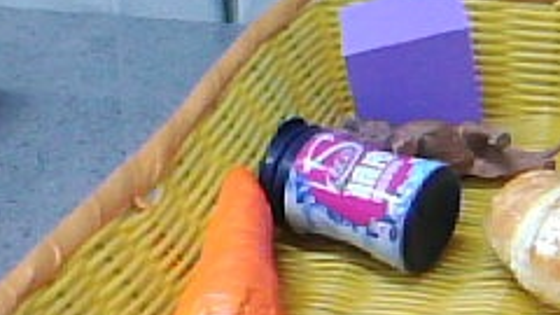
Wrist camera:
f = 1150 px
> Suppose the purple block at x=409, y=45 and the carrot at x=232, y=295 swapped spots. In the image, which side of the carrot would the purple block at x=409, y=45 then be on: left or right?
left
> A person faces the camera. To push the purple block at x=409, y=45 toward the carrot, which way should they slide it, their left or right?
right
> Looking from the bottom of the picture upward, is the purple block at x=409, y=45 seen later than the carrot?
yes
